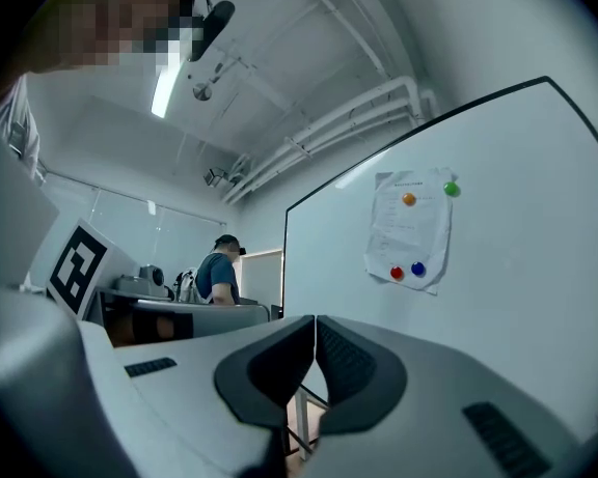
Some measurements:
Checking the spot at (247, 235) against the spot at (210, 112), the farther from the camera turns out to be the spot at (247, 235).
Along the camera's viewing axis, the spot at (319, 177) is 6.2 ft out.
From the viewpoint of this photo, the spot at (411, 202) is 1.1 ft away.
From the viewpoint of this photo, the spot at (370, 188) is 1.5 ft away.
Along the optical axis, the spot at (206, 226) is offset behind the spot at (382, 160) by 7.7 ft.
